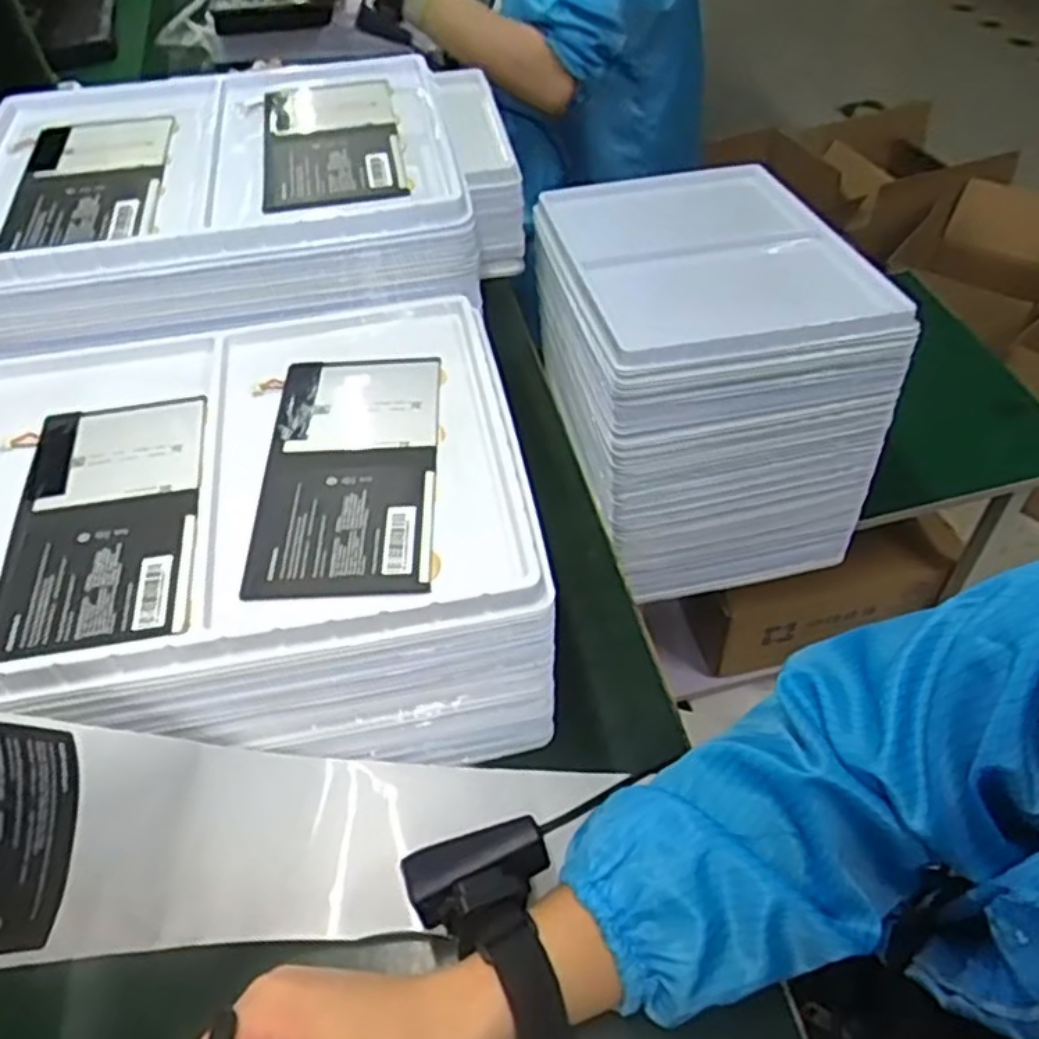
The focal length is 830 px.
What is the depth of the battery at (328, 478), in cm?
45.5
